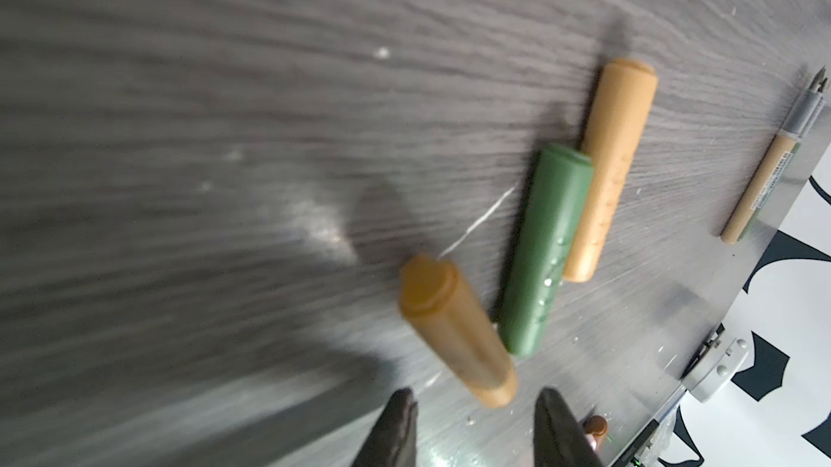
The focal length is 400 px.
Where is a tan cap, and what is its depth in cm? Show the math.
Position in the image: (611, 167)
Edge pixels: (572, 282), (634, 59)
Span in the image = sqrt((634 - 572)^2 + (282 - 59)^2) = 231 px
Real span ≈ 5.7 cm
Distance from the camera = focal length * real span / span in the image = 400 * 5.7 / 231 = 9.9 cm
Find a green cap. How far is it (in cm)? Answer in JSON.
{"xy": [545, 248], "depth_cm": 9.4}
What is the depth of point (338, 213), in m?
0.065
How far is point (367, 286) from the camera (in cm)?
7.6
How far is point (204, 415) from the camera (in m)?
0.065
